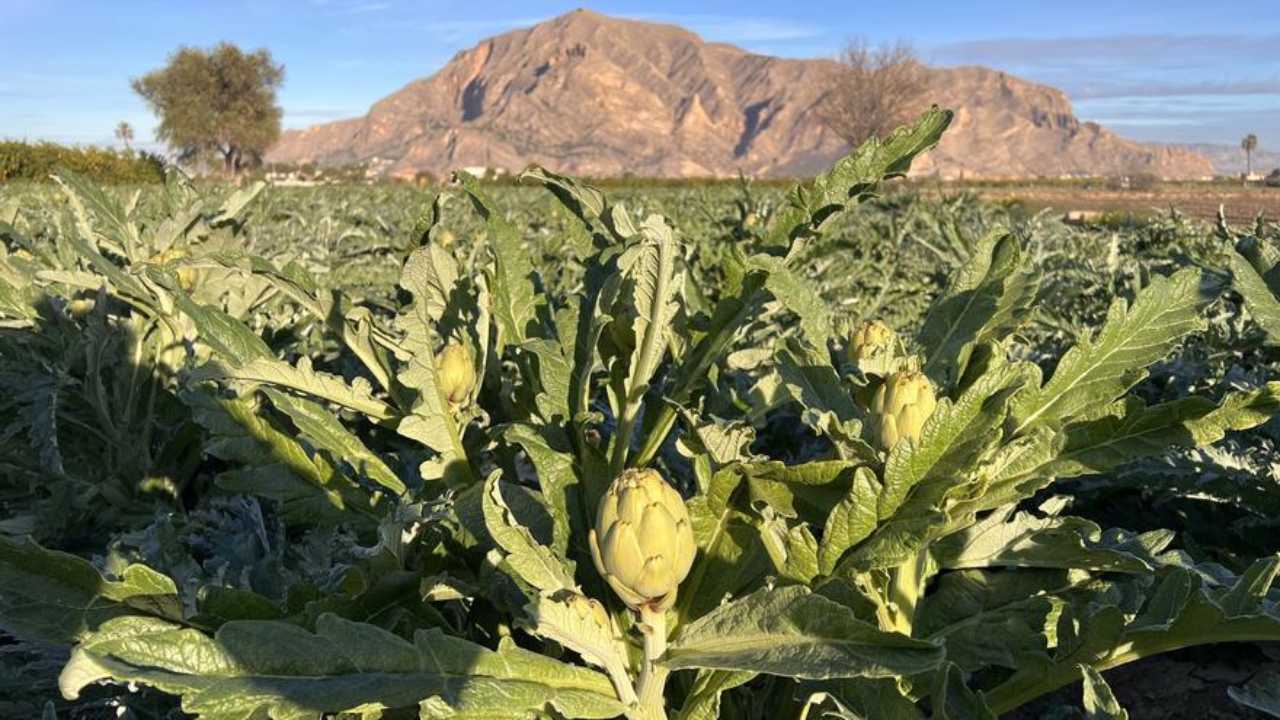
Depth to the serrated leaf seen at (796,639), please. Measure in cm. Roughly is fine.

Approximately 104 centimetres

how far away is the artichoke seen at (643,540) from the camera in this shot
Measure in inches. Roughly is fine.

Approximately 41 inches

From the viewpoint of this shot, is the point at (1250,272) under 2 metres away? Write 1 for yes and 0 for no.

1

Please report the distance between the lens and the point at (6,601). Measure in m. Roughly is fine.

Approximately 1.05 metres

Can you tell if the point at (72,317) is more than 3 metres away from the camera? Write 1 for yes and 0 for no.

0

